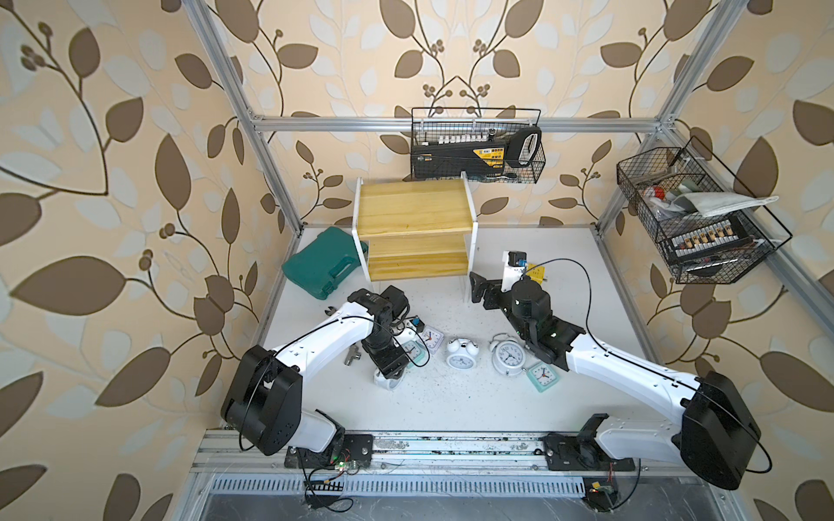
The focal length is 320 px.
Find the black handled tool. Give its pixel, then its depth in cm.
(517, 138), 84.1 cm
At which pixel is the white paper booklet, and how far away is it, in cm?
(707, 204), 64.7 cm
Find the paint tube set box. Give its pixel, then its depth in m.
(720, 235), 0.668 m
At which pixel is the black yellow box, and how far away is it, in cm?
(444, 159), 84.6 cm
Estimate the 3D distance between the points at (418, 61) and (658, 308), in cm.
99.1
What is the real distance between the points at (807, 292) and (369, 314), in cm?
77.2
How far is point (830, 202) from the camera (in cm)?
55.4
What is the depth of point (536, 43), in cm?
78.8
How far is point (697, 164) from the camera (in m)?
0.784
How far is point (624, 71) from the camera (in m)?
0.837
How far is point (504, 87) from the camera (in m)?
0.865
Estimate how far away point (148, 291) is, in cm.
62.7
